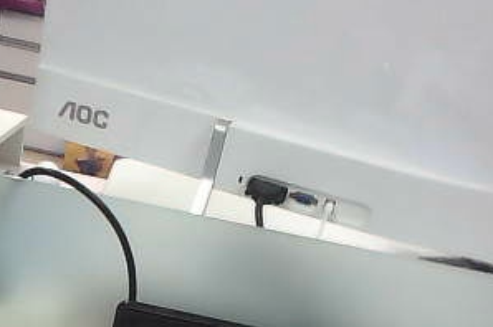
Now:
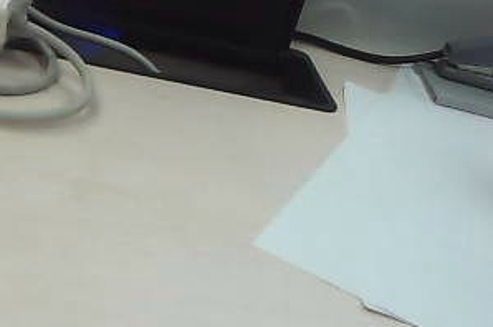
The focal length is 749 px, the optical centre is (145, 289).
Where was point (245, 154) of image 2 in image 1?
out of view
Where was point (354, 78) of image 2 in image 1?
out of view
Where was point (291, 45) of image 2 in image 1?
out of view
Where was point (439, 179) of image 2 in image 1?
out of view
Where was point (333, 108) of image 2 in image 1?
out of view
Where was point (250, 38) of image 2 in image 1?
out of view
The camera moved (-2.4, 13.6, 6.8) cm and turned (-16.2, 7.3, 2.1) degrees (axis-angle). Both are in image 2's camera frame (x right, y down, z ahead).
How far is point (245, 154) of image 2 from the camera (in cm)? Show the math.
Match in image 1: out of view, so can't triangulate
Depth ≈ 47.2 cm
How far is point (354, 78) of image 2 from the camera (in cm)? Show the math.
Match in image 1: out of view, so can't triangulate
Depth ≈ 62.3 cm
